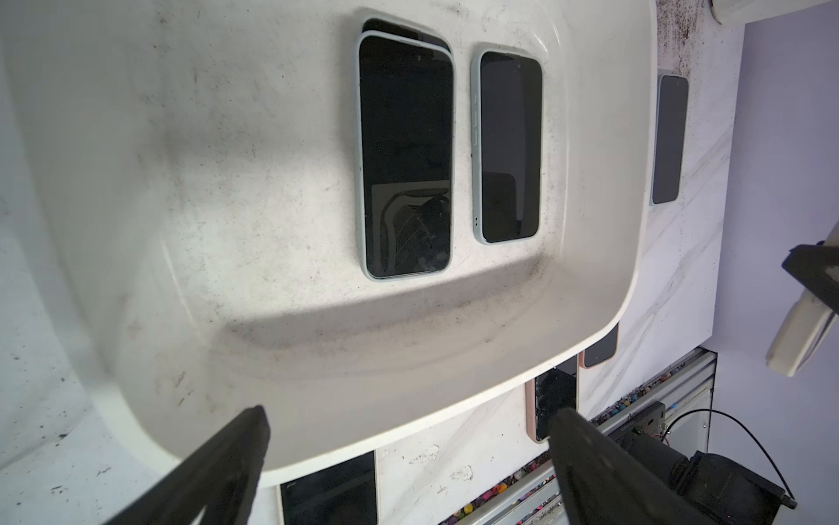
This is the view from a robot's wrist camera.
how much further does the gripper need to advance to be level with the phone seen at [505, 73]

~22.8 cm

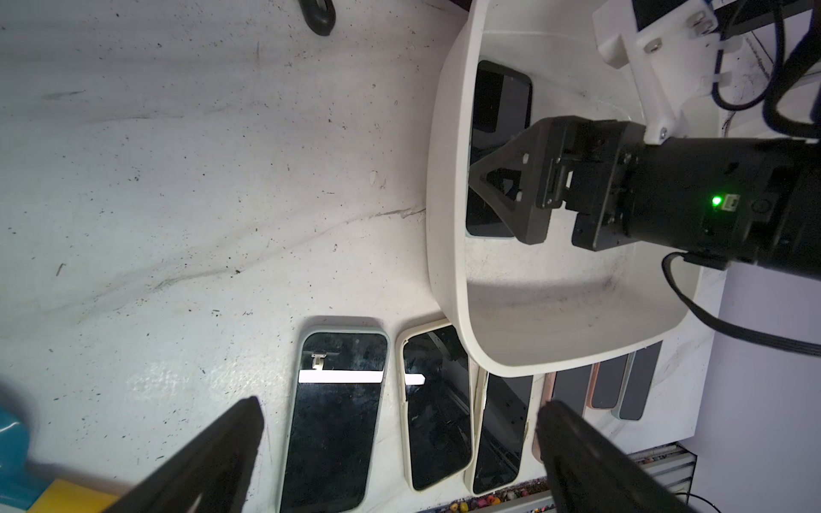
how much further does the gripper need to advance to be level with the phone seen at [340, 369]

~10.4 cm

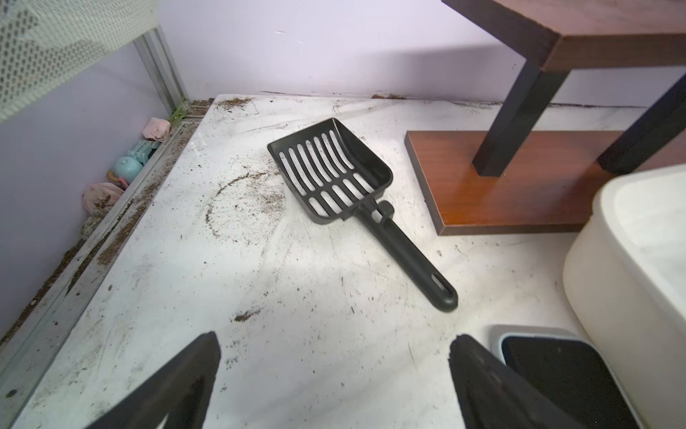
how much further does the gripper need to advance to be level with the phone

~4.1 cm

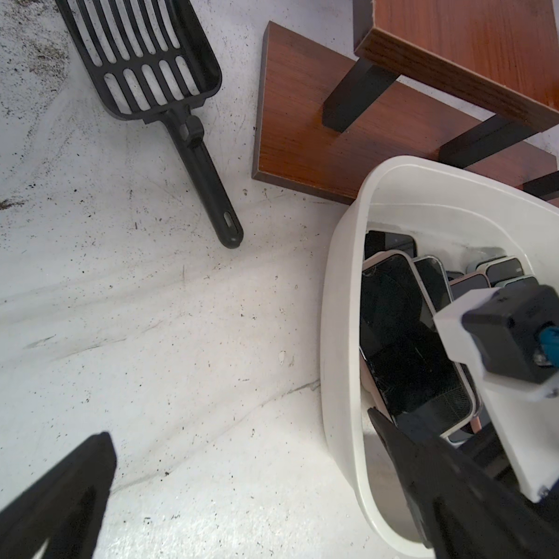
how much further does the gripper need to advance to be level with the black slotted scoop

~25.4 cm

